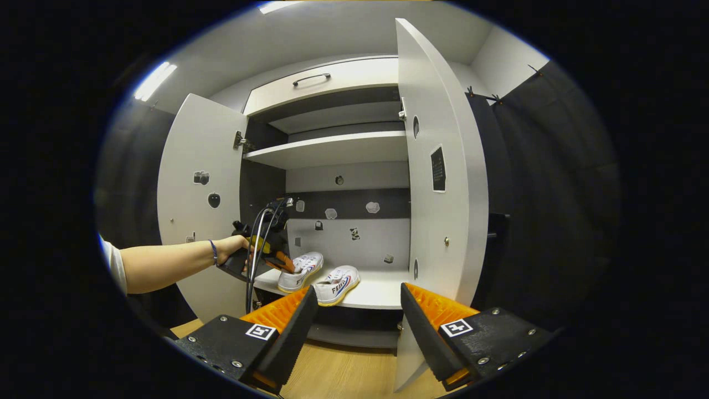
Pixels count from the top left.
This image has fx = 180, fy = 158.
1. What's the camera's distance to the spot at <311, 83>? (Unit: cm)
Roughly 38.8 cm
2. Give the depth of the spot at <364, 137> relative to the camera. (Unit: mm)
Roughly 382 mm
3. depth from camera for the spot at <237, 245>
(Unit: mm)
Roughly 285 mm
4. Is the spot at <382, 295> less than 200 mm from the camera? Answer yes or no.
No
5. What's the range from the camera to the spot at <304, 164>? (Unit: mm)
Roughly 628 mm
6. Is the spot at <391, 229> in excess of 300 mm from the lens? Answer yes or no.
Yes
